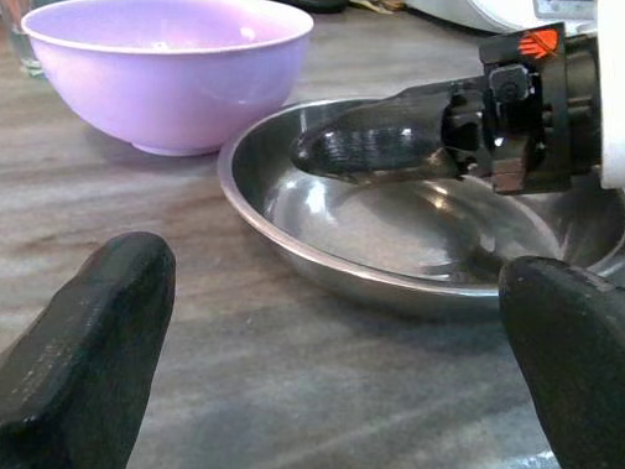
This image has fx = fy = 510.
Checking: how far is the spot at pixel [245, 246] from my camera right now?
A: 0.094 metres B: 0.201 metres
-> B
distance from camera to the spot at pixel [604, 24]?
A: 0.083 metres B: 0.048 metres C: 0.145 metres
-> C
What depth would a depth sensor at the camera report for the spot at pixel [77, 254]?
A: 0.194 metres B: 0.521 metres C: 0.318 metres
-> A
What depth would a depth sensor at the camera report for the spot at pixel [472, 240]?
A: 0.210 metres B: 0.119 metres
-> A
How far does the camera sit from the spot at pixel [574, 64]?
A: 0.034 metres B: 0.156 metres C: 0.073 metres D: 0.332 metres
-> B
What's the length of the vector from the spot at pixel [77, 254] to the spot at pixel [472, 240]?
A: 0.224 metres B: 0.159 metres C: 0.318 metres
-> B
